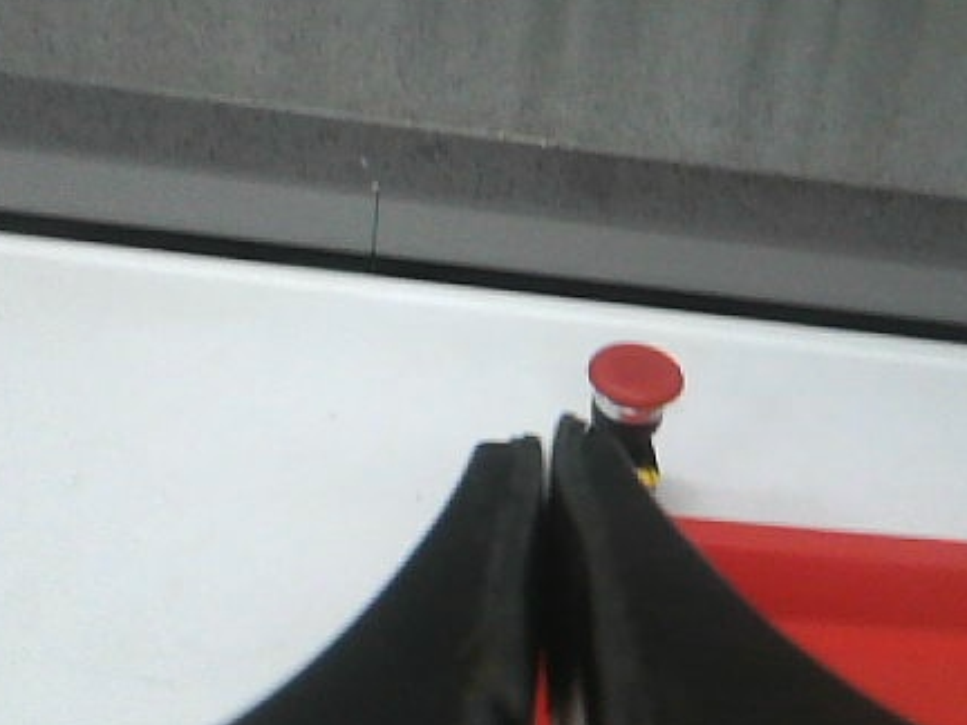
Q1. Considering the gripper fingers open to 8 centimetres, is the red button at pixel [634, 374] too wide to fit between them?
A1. No.

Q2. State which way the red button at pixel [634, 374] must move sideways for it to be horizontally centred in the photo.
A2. left

